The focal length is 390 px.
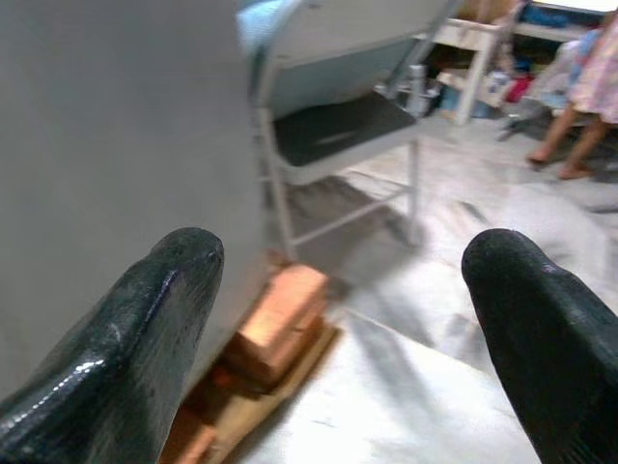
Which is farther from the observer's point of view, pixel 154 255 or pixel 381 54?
pixel 381 54

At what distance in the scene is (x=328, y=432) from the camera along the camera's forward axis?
758 mm

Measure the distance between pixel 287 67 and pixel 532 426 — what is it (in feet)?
2.15

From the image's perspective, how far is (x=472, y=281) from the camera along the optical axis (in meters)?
0.10

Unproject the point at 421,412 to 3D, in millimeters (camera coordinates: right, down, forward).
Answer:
(224, 372, 786)

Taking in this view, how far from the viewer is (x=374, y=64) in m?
0.83

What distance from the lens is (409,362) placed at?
0.86 metres

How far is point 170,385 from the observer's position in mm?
75

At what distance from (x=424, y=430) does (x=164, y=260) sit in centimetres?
82.5

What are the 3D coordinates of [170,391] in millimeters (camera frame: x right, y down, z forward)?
(-27, 32, 76)

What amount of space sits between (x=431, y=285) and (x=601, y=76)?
937 millimetres

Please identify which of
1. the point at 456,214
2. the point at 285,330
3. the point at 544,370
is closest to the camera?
the point at 544,370

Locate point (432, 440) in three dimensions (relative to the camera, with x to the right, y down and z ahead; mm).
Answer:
(234, 408, 747)

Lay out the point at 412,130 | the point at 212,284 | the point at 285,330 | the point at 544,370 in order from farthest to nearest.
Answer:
the point at 412,130, the point at 285,330, the point at 212,284, the point at 544,370

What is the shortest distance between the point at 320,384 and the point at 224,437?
21.7 cm

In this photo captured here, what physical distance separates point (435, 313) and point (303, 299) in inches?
14.84

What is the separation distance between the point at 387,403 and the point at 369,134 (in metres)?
0.56

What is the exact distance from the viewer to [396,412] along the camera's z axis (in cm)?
78.6

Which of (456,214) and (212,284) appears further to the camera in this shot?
(456,214)

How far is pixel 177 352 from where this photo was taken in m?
0.08

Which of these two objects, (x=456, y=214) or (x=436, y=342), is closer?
(x=436, y=342)

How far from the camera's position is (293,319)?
0.74 meters

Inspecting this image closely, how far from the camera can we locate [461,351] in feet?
2.89
